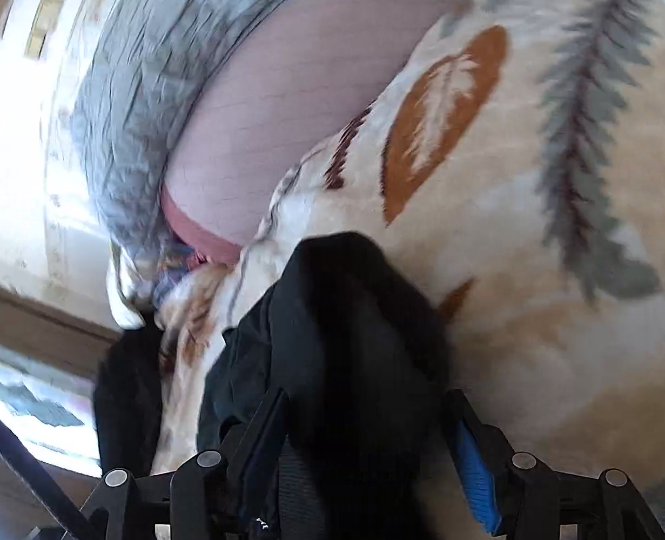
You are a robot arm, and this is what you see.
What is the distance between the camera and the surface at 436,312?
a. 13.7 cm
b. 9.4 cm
a.
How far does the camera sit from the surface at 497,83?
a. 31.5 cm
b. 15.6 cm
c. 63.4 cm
b.
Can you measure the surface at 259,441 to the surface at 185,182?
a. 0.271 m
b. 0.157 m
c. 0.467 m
c.
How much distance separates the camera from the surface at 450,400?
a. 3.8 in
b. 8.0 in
a.
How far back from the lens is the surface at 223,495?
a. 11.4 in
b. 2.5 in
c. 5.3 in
b.
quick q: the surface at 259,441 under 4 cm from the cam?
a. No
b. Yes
a.
